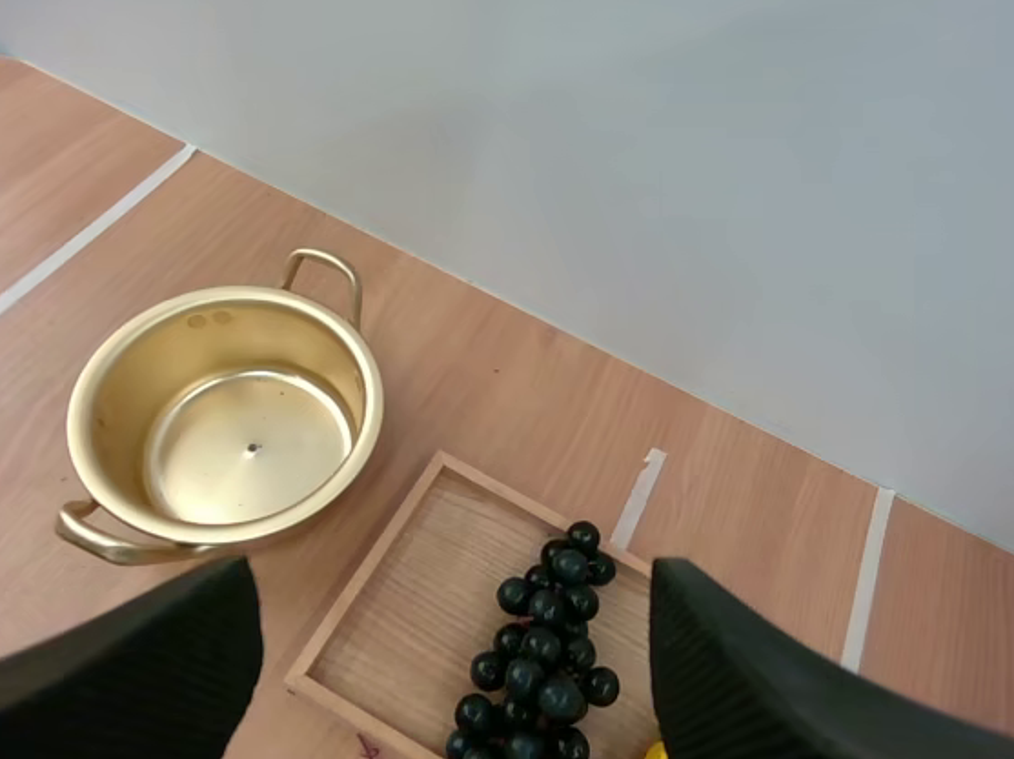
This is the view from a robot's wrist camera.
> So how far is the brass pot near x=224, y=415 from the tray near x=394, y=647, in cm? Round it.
approx 18 cm
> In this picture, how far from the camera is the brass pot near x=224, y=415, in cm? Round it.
45 cm or so.
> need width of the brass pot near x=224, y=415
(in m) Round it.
About 0.16 m, judging by the image.
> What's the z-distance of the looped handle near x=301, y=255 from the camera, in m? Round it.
I'd estimate 0.44 m.
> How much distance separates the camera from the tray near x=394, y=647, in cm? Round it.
Around 40 cm.
